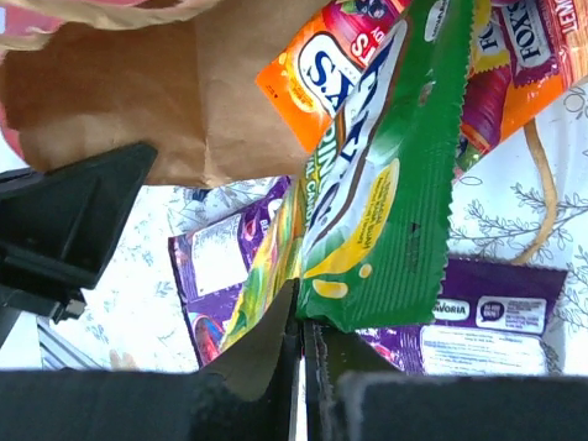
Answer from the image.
Between the spot at (356, 247) and the spot at (428, 386), the one more in the foreground is the spot at (428, 386).
From the viewpoint of this photo, the spot at (479, 87) is 18.7 centimeters away.
The spot at (64, 111) lies at a distance from the spot at (330, 257) of about 19.3 centimeters.
As the crow flies, the spot at (428, 386) to the spot at (90, 114) is 26.7 centimeters.
The spot at (64, 111) sits 25.3 centimeters from the camera.
The picture puts the spot at (90, 114) at a depth of 26.2 centimeters.
